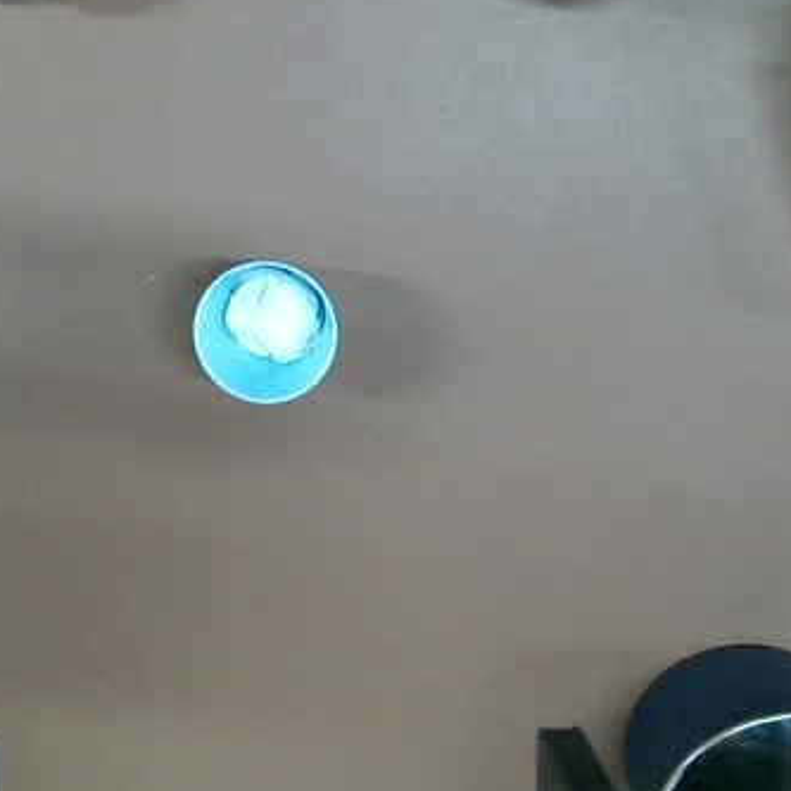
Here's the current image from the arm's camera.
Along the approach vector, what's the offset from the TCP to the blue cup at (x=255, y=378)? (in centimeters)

36.8 centimeters.

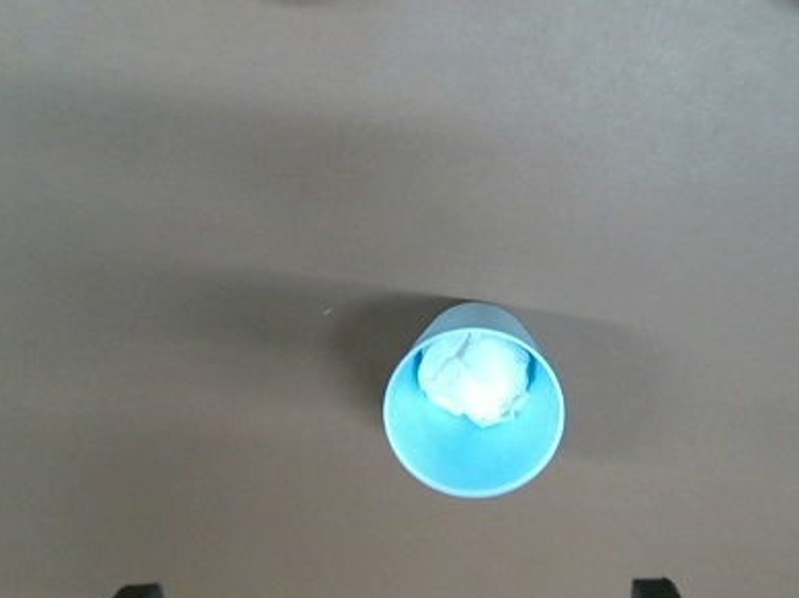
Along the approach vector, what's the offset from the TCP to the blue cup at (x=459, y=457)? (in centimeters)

20.2 centimeters.

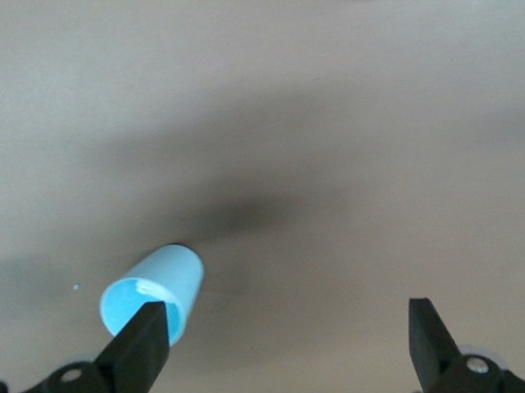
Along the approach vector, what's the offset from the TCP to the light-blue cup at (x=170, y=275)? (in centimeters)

20.7 centimeters.

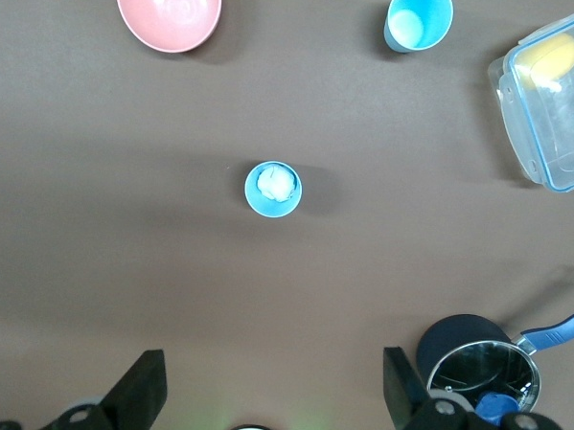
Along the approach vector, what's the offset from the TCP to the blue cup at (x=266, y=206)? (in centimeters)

37.9 centimeters.

